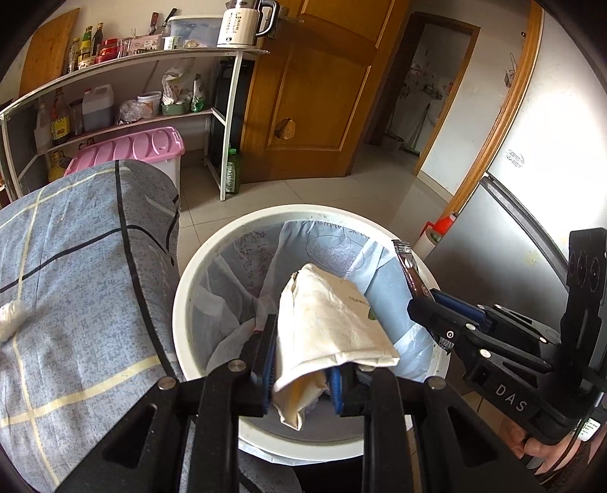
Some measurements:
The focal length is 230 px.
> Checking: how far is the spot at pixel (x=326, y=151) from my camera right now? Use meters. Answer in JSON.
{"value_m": 1.305}
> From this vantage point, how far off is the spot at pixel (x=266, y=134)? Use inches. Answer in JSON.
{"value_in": 41.1}
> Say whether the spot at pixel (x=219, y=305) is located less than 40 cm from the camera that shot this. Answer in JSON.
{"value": true}
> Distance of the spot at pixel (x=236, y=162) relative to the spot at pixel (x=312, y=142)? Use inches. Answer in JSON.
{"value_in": 18.8}
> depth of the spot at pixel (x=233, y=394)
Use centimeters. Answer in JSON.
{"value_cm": 6.5}
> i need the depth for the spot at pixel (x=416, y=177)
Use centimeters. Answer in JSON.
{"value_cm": 215.0}
